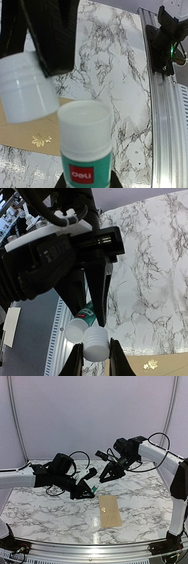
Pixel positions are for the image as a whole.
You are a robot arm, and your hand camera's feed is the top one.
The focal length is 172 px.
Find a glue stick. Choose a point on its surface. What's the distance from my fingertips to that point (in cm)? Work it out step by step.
Where the fingertips would meet: at (88, 178), depth ~ 9.3 cm
Glue stick: at (86, 147), depth ~ 4.9 cm
Ahead = object depth - fingertip depth = 4.9 - 9.3 = -4.4 cm
Right of the fingertips ~ -0.1 cm
Down from the fingertips ~ -3.6 cm
Distance = sqrt(ahead**2 + right**2 + down**2) = sqrt((-4.4)**2 + (-0.1)**2 + (-3.6)**2) = 5.7 cm
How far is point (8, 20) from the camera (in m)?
0.08
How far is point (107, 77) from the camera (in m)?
0.37
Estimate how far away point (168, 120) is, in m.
0.35
